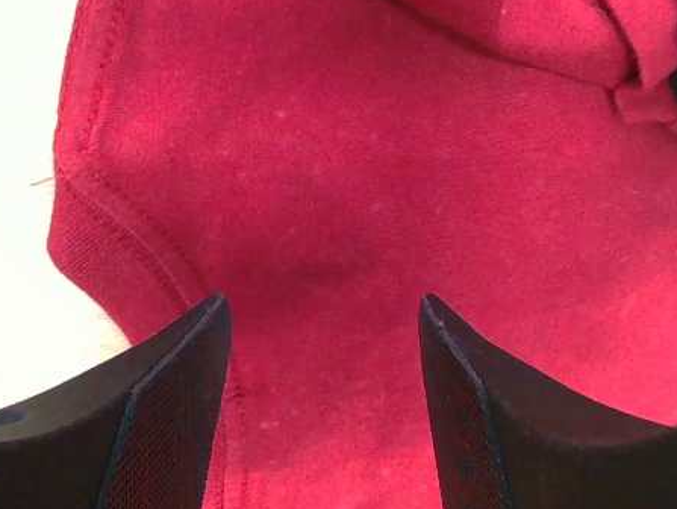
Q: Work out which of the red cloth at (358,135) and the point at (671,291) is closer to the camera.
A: The red cloth at (358,135).
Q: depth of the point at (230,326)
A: Approximately 14.7 centimetres.
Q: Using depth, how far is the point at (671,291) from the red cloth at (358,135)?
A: Approximately 12.4 centimetres.
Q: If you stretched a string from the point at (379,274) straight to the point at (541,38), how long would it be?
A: Approximately 7.7 centimetres.
